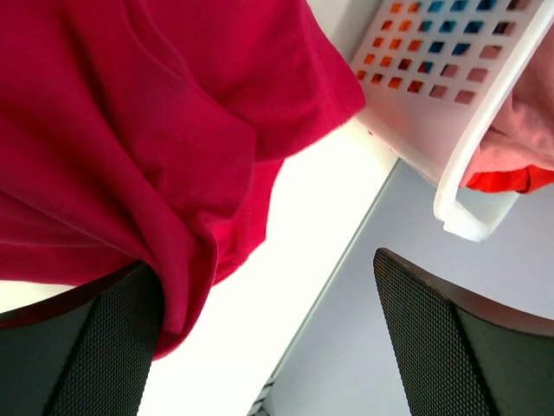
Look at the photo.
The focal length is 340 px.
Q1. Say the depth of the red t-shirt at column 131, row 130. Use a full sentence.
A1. In camera coordinates, the red t-shirt at column 131, row 130 has a depth of 127 mm.

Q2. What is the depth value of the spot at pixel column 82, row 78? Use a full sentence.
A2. The range from the camera to the spot at pixel column 82, row 78 is 117 mm.

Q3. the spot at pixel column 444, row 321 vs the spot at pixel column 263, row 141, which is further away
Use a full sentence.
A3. Of the spot at pixel column 444, row 321 and the spot at pixel column 263, row 141, the one farther from the camera is the spot at pixel column 263, row 141.

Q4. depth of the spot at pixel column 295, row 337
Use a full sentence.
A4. Relative to the camera, the spot at pixel column 295, row 337 sits at a depth of 461 mm.

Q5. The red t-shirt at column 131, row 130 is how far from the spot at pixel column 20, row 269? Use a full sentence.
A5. The vector from the spot at pixel column 20, row 269 to the red t-shirt at column 131, row 130 has a length of 77 mm.

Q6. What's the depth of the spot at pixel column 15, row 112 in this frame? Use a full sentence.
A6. Looking through the camera, the spot at pixel column 15, row 112 is about 107 mm away.

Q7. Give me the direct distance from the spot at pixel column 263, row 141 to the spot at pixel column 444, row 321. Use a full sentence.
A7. From the spot at pixel column 263, row 141 to the spot at pixel column 444, row 321 it is 112 mm.

